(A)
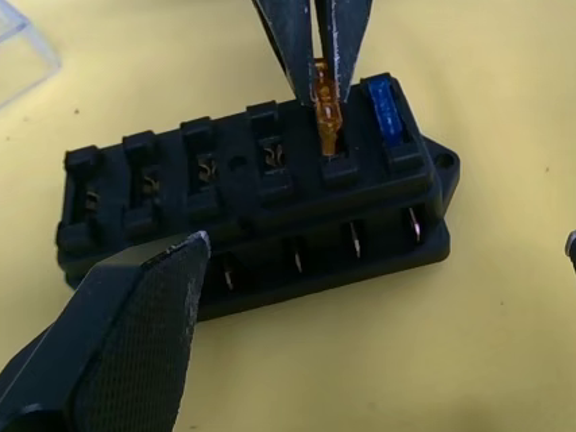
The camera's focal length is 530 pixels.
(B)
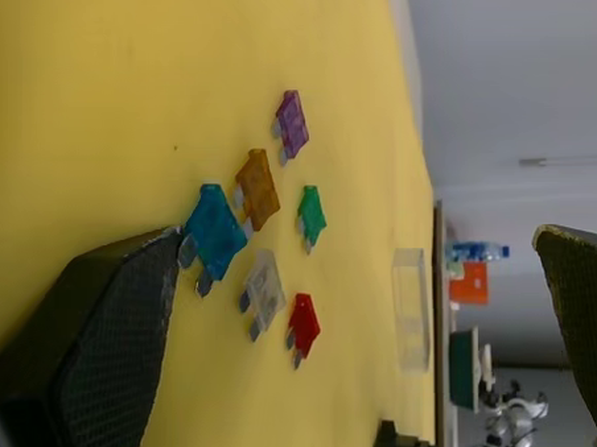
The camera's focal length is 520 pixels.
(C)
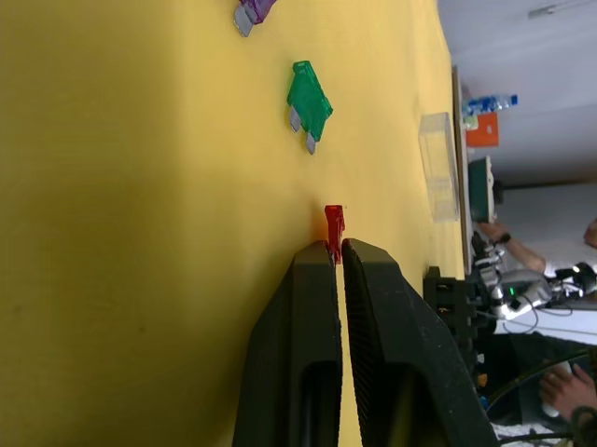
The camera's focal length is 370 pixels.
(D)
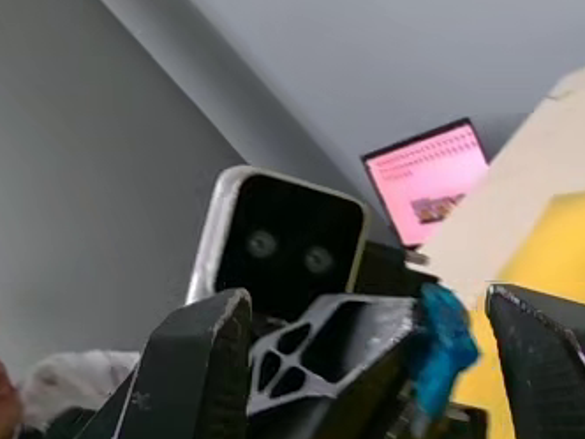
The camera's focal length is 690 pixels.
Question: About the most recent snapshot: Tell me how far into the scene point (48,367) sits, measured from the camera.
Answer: 95.3 centimeters.

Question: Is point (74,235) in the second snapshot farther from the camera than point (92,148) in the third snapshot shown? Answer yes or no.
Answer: Yes.

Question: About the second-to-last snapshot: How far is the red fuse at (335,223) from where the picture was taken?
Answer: 10.8 centimeters.

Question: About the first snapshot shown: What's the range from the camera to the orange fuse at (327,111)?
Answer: 12.2 centimeters.

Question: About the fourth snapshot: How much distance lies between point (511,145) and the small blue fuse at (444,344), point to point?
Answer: 74.8 centimeters.

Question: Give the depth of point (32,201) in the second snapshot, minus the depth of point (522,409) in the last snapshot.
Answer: -2.0 centimeters.

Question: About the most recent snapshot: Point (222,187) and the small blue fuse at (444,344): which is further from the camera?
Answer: Point (222,187).

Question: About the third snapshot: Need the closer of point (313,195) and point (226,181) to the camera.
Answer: Point (226,181).

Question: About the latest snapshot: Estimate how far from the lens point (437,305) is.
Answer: 10.3 centimeters.

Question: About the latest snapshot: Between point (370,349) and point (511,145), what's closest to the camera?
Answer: Point (370,349).

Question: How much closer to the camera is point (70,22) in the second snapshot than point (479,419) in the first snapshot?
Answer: 3.0 centimeters.

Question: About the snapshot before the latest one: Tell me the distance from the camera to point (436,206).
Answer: 32.8 centimeters.

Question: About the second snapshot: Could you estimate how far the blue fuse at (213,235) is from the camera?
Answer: 12.0 centimeters.

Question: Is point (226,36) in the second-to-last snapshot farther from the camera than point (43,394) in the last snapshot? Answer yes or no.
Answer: No.

